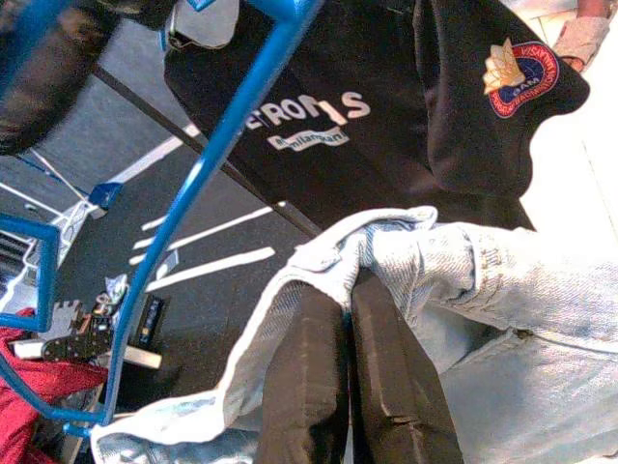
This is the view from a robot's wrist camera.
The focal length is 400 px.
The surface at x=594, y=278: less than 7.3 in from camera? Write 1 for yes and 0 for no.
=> 1
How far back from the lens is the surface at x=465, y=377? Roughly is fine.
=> 6 in
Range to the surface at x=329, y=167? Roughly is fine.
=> 22 in
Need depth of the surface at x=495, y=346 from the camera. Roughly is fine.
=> 5 in
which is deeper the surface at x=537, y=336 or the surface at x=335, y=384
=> The surface at x=537, y=336
